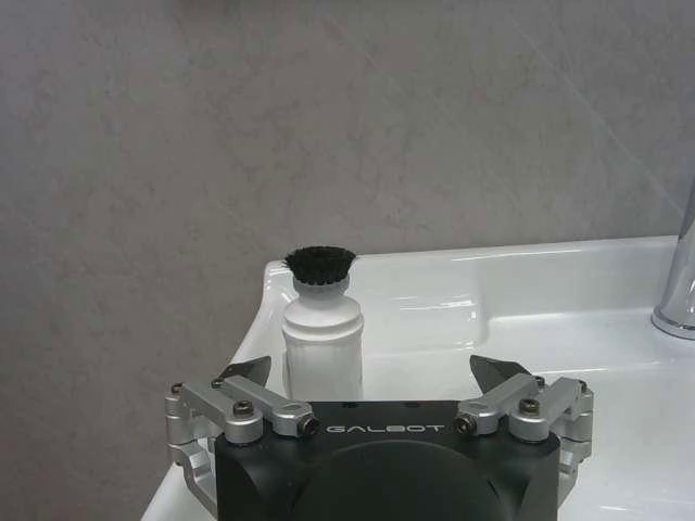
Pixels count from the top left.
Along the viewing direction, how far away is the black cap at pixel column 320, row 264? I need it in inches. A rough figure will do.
Maybe 7 in.
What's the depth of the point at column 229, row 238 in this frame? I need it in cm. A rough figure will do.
45 cm from the camera.
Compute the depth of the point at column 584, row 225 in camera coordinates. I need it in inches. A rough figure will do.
17 in.
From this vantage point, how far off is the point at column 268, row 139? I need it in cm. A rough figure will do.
Close to 41 cm.
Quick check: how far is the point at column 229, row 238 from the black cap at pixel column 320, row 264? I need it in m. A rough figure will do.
My estimate is 0.29 m.
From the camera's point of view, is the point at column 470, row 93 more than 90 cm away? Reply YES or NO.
NO.
